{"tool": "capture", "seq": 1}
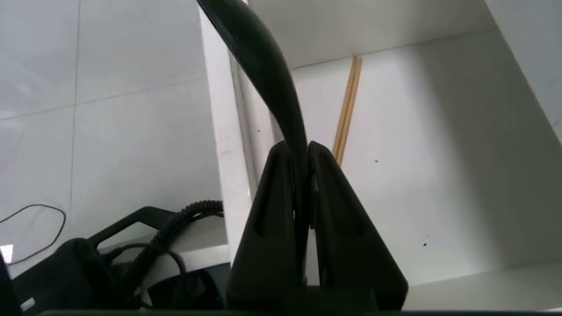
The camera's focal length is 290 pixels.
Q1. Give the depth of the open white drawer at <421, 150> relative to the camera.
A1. 333 mm

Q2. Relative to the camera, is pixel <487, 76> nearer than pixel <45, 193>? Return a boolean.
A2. true

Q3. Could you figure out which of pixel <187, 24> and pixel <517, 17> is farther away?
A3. pixel <187, 24>

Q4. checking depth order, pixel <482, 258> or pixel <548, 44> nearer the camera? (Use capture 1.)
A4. pixel <548, 44>

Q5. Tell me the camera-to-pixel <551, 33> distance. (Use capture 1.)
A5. 148 mm

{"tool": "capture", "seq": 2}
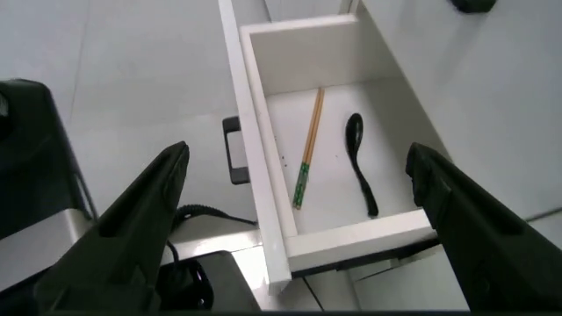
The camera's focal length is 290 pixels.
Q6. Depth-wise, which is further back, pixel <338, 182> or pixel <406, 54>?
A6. pixel <338, 182>

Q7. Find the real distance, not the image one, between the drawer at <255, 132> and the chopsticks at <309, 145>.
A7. 207 mm

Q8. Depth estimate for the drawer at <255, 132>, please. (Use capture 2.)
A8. 282 mm

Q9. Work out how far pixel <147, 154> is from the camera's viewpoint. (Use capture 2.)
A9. 898 mm

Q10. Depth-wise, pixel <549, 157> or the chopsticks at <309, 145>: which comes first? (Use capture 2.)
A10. pixel <549, 157>

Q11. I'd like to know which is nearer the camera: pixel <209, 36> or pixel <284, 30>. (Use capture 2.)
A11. pixel <284, 30>

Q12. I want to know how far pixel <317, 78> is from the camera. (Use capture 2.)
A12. 509 mm

